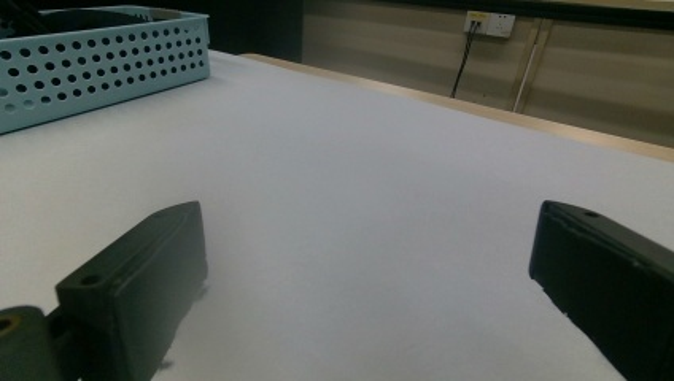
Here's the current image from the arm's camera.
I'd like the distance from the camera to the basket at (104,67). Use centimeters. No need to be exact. approx. 38 cm
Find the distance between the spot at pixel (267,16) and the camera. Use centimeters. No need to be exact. approx. 128 cm
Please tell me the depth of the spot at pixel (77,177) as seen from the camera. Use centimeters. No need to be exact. approx. 27 cm
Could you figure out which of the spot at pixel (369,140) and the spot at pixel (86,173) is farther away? the spot at pixel (369,140)
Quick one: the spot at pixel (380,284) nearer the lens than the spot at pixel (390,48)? yes
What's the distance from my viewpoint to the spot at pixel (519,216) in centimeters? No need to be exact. approx. 25 cm
